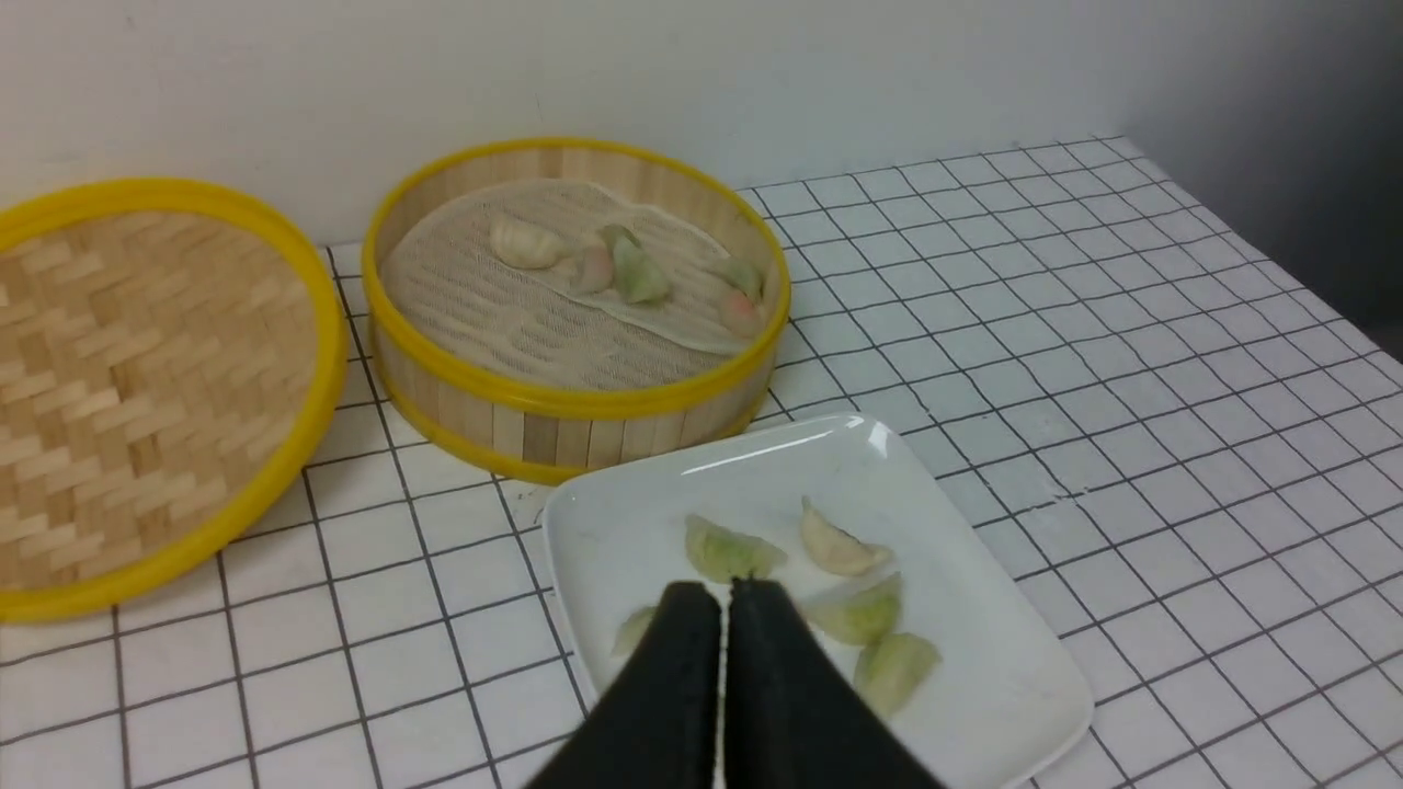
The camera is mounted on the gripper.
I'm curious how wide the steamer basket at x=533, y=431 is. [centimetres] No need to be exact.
26
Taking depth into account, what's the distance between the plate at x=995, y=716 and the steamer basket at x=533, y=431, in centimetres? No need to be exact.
28
